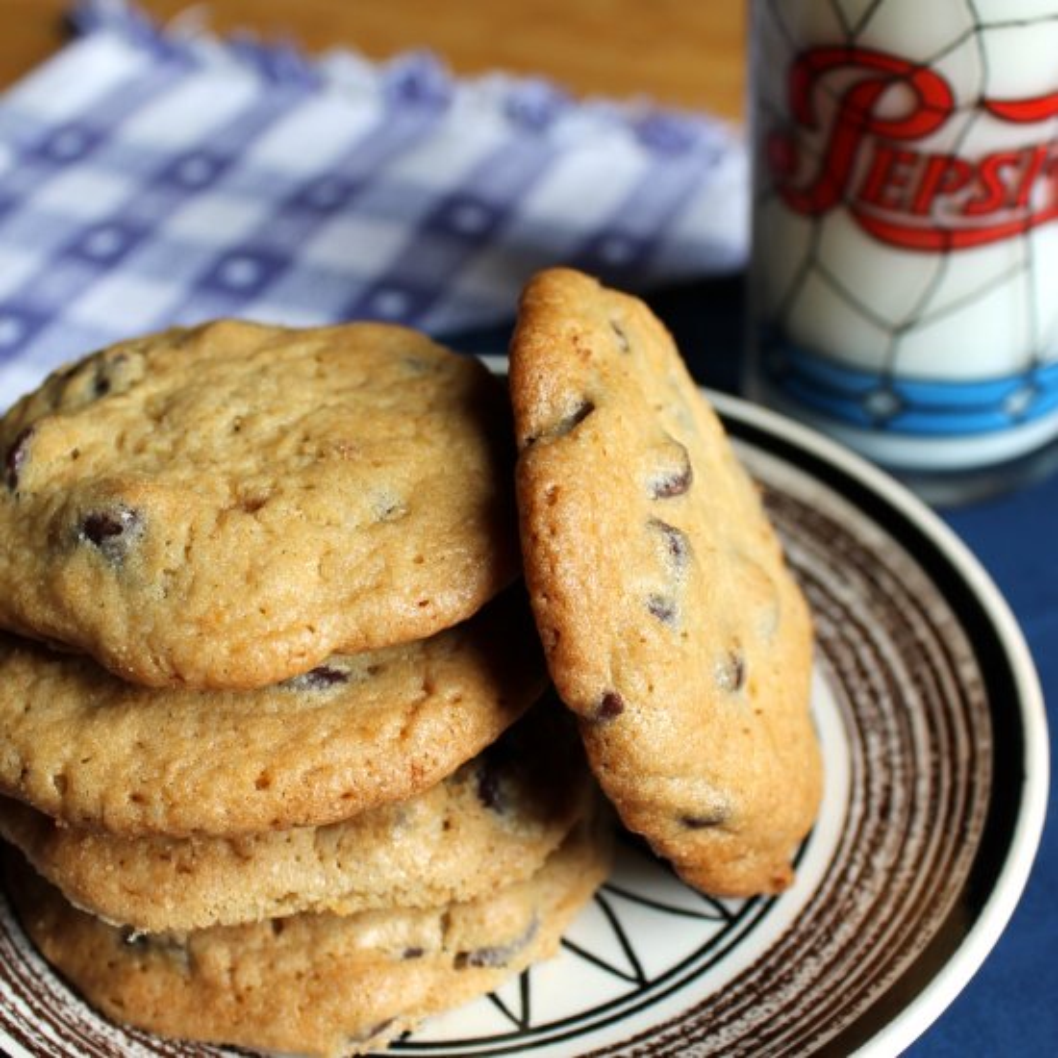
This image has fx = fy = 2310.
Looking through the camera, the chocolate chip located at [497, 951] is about 10.6 inches away.
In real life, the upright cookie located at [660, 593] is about 2.8 inches long.
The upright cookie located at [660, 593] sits 9.9 inches from the camera.
